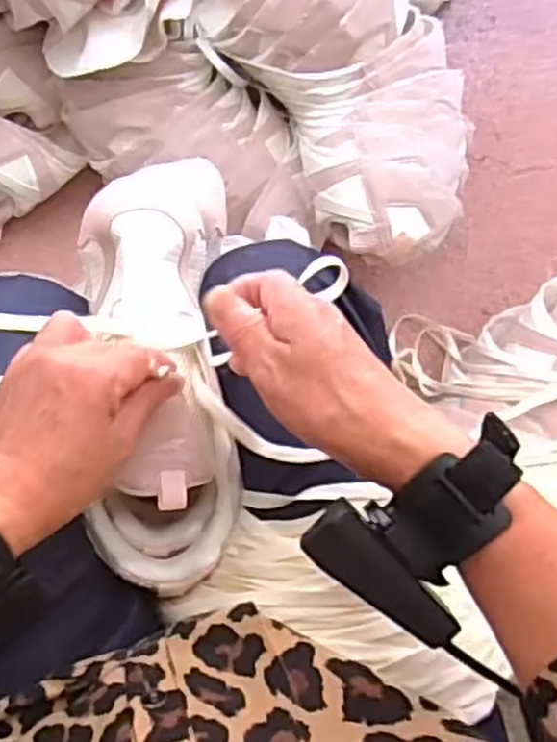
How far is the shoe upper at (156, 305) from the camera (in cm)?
48.5
